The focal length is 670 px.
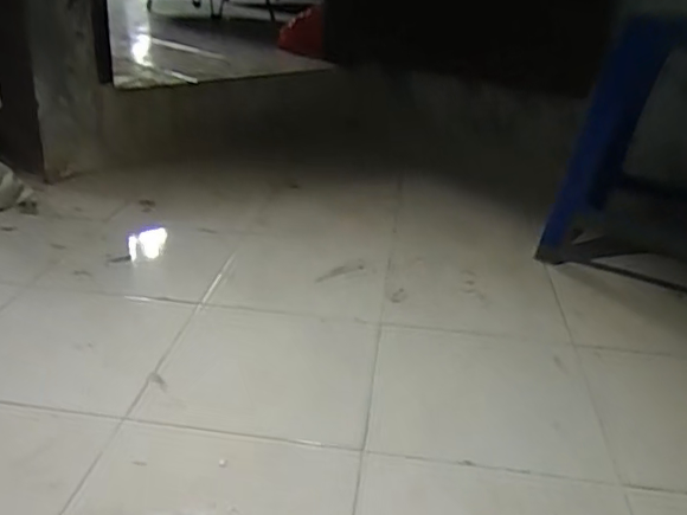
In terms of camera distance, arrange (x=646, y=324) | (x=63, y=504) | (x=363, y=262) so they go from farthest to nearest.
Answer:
1. (x=363, y=262)
2. (x=646, y=324)
3. (x=63, y=504)

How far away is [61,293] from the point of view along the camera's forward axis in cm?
122.1

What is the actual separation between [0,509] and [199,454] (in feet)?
0.733

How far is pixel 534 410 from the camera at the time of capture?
3.027 ft

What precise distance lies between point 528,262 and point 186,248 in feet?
2.398

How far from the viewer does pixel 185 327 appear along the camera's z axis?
1094 mm

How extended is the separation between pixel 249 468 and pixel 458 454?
10.24 inches

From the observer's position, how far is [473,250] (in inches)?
56.82

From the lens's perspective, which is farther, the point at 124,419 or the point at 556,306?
the point at 556,306

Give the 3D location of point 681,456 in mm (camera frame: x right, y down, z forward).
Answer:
(428, 252, 861)

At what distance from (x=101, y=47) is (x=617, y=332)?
1510mm

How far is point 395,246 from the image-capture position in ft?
4.726

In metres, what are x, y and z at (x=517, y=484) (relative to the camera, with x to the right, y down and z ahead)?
(0.204, 0.268, 0.796)

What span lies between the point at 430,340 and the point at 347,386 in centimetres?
15.8

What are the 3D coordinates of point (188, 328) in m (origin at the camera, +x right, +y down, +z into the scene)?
(-0.255, 0.117, 1.100)

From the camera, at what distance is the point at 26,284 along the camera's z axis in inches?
49.02

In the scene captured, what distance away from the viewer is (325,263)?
137.5 centimetres

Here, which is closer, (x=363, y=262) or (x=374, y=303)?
(x=374, y=303)

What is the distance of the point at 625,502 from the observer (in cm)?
77.2

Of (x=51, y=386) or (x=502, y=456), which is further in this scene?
(x=51, y=386)

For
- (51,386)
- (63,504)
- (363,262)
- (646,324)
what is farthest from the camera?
(363,262)

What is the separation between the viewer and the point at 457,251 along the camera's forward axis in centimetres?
142.0

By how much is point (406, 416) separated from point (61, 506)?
45.6 centimetres
